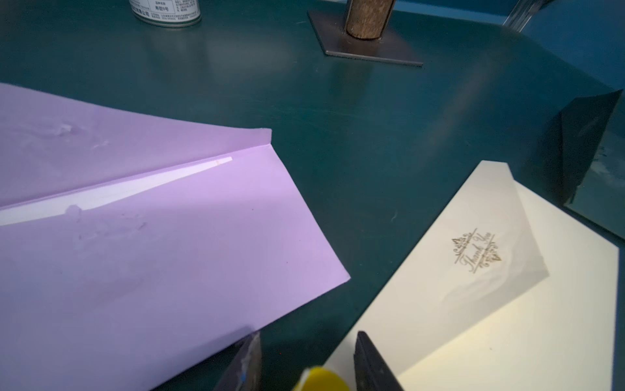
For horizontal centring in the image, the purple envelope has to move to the right.
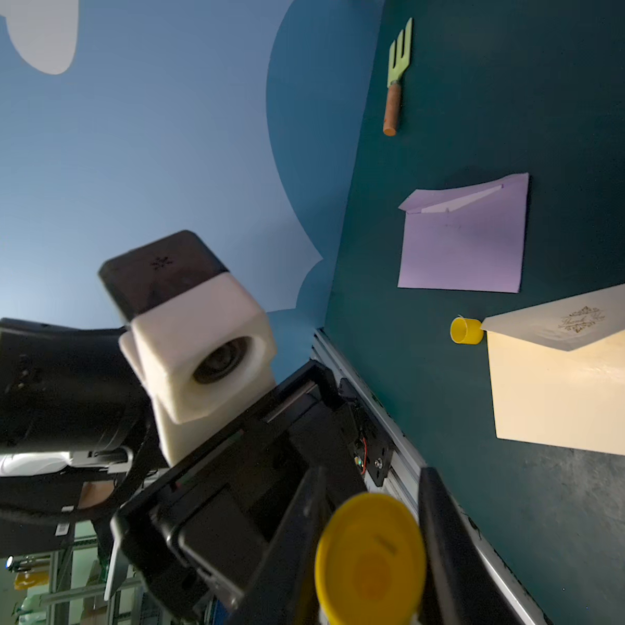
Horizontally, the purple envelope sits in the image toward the right.
